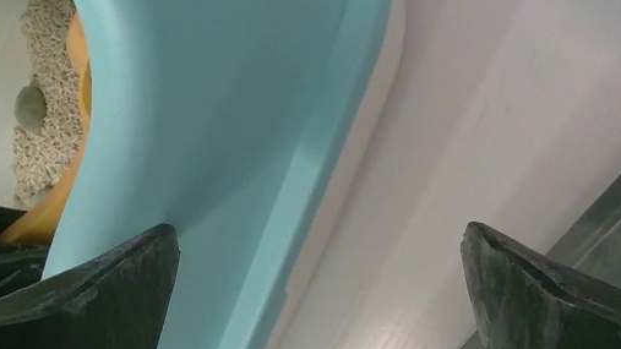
Is the gripper's fingertip position past the yellow scoop near (x=34, y=228) after moving 10 centimetres forward? Write 1 for yes and 0 for no. Answer: 1
Is the yellow scoop near (x=34, y=228) right or left of the gripper's fingertips from this viewpoint? Answer: Left
